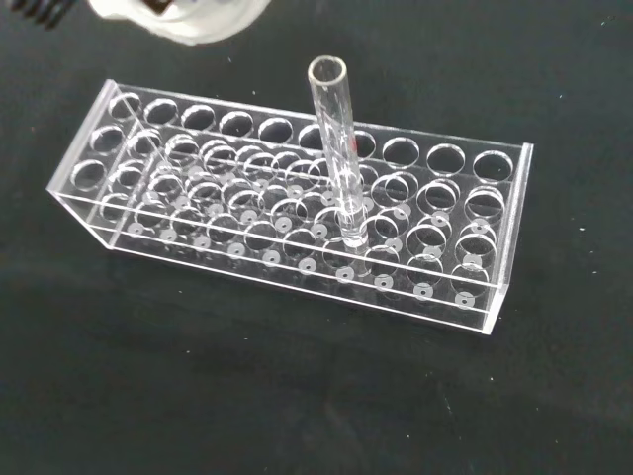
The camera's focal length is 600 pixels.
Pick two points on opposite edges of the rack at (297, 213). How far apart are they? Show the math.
Physical size: about 24.8 cm
Edges: (61, 159), (516, 241)
Size in the image = sqrt((516 - 61)^2 + (241 - 159)^2) = 462 px
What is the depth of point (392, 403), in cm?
32.7
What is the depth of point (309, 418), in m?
0.329
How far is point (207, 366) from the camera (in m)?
0.349
